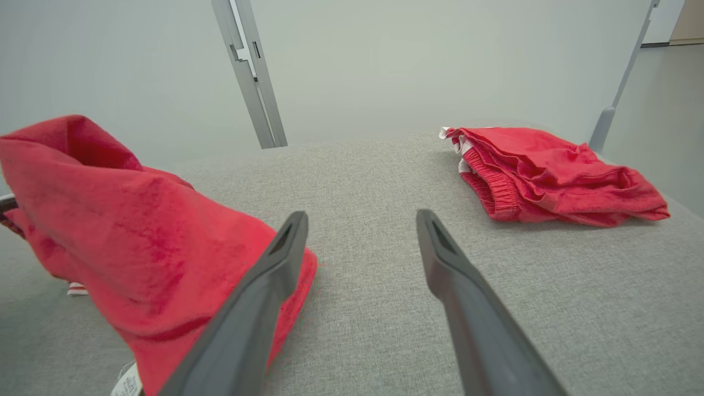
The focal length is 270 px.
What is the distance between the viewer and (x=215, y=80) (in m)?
0.655

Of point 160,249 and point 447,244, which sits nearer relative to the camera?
point 447,244

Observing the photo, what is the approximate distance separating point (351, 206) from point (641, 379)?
24.1 centimetres

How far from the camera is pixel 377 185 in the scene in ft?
1.035

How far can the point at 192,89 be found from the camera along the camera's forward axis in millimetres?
662

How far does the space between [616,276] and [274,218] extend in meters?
0.298

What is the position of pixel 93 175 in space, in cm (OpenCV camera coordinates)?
(-16.3, -1.4, 16.5)

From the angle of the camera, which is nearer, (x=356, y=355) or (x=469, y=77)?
(x=356, y=355)

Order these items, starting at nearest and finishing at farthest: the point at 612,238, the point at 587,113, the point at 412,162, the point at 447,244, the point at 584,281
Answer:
the point at 447,244 → the point at 584,281 → the point at 612,238 → the point at 412,162 → the point at 587,113

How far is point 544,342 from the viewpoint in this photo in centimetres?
17.0

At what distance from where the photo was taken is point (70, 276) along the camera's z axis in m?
0.190

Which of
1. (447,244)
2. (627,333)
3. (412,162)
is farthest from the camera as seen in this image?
(412,162)

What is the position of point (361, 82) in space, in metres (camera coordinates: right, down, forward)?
(0.024, -0.291, 0.687)

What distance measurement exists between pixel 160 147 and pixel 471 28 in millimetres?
860

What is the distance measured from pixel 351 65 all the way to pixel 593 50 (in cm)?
63.6

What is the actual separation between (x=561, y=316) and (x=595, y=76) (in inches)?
33.86

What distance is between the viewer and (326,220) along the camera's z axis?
275 millimetres

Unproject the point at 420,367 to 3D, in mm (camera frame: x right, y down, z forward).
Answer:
(43, 106, 167)

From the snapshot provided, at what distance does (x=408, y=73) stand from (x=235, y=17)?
42.1cm

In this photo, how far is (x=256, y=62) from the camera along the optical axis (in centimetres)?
64.2

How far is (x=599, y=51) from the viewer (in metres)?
0.681

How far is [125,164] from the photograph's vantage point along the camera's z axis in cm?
23.5

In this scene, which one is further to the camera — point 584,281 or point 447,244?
point 584,281
